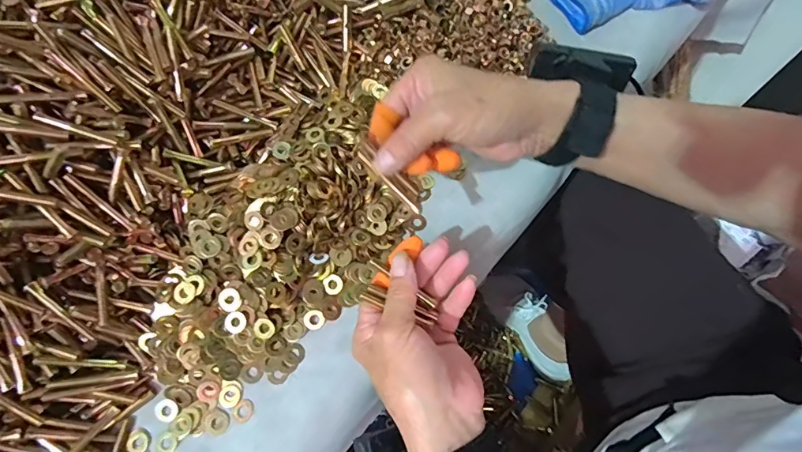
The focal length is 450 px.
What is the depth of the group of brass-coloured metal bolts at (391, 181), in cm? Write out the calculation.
Edge pixels: (358, 143), (421, 208)
Physical size ≈ 6.3 cm
Size in pixels = √((421 − 358)² + (208 − 143)²) = 91 px
Distance from the camera = focal length × physical size ÷ size in pixels = 450 × 6.3 ÷ 91 = 31.2 cm
